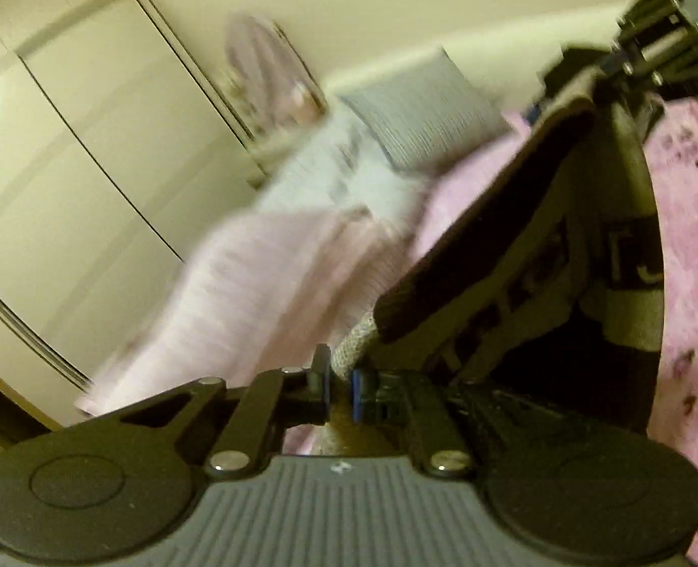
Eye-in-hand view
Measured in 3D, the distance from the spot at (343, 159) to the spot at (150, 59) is 1.53 meters.
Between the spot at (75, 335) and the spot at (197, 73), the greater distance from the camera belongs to the spot at (197, 73).
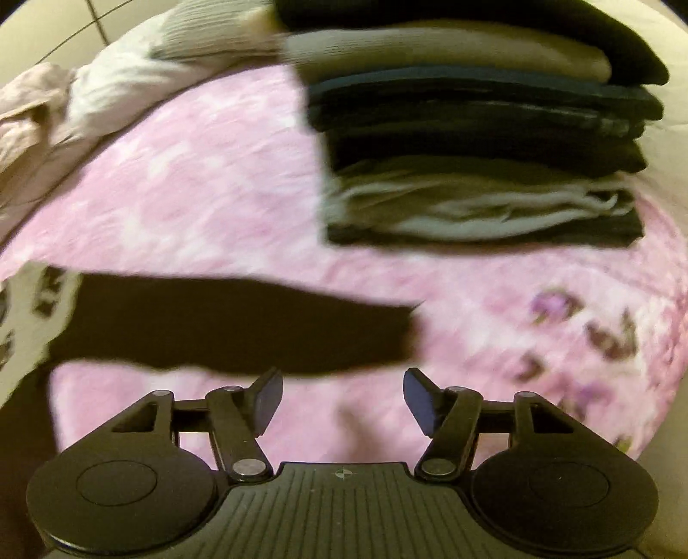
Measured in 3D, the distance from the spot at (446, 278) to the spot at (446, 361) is 0.07 meters.
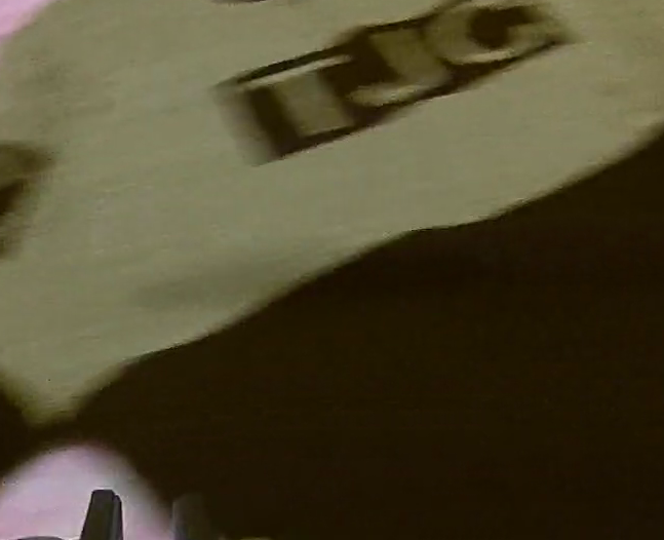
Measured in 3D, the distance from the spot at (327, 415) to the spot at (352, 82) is 0.12 meters.
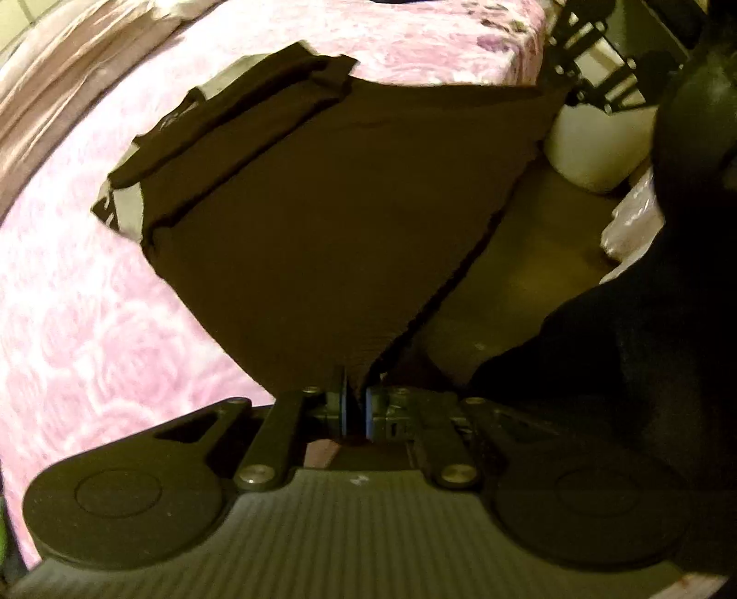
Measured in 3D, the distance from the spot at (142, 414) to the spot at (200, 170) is 0.29 meters.
